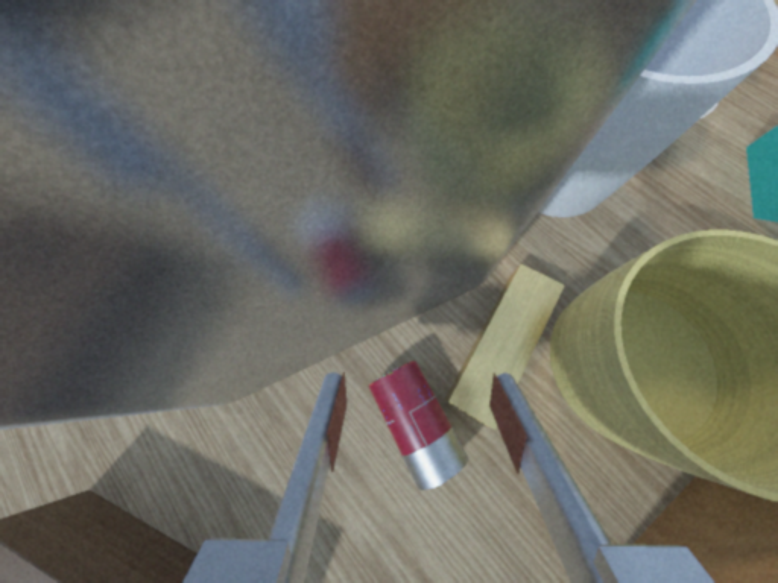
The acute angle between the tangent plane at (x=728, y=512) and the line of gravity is 0°.
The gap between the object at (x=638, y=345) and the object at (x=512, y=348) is 0.3 in.
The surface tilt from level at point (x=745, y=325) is 85°.
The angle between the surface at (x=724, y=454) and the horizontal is 85°.
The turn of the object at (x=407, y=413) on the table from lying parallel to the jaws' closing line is 62°.
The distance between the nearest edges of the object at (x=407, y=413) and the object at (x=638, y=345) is 2.7 in.
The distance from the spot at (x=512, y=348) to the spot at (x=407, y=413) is 2.9 in.
